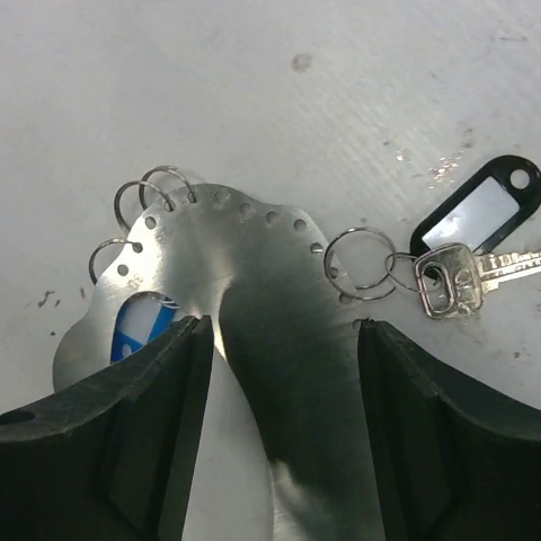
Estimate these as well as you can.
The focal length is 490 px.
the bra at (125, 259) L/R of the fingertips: bra not found
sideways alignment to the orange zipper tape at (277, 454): no orange zipper tape visible
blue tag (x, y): (140, 322)
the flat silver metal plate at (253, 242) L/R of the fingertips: left
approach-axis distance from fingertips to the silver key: 20 mm
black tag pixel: (478, 211)
